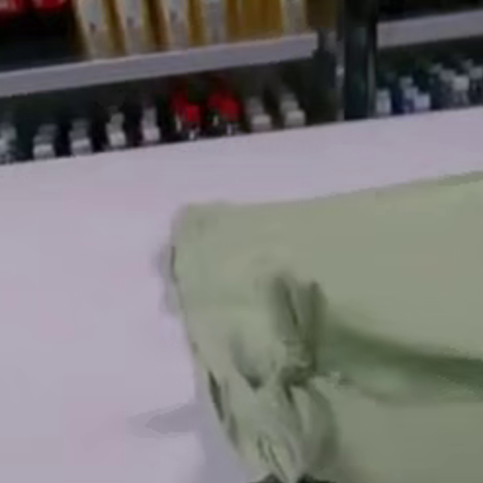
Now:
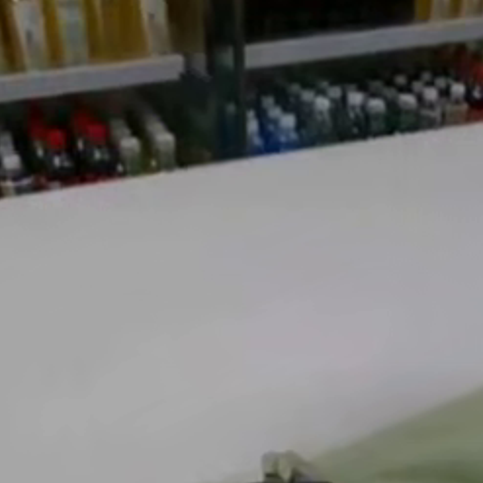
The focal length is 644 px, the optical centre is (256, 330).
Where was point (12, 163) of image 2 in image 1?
[152, 135]
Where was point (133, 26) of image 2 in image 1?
[271, 6]
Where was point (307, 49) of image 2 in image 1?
[447, 27]
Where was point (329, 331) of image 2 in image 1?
[347, 278]
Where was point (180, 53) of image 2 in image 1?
[315, 31]
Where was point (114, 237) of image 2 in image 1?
[182, 188]
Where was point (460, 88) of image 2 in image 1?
out of view
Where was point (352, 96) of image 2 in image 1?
out of view
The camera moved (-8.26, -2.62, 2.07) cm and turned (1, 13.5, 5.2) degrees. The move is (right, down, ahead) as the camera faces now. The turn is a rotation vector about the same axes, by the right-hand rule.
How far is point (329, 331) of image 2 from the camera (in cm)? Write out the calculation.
Match in image 1: (347, 278)
Lens distortion: small
Corrected for the turn = (347, 278) rotated by (-1, -13.5, -5.2) degrees = (190, 288)
Parallax in x = 190 - 329 = -139 px
Pixels from centre = 190 - 256 = -66 px
Depth = (focal length * move right - pixels from centre * move ahead) / parallax = (644 * (-8.26) - (-66) * 2.07) / (-139) = (-5319.44 - (-136.62)) / (-139) = -5182.82 / (-139) = 37.3 cm
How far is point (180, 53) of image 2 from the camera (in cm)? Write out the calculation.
Match in image 1: (315, 31)
Lens distortion: small
Corrected for the turn = (315, 31) rotated by (-1, -13.5, -5.2) degrees = (136, 44)
Parallax in x = 136 - 180 = -44 px
Pixels from centre = 136 - 256 = -120 px
Depth = (focal length * move right - pixels from centre * move ahead) / parallax = (644 * (-8.26) - (-120) * 2.07) / (-44) = (-5319.44 - (-248.4)) / (-44) = -5071.04 / (-44) = 115.3 cm
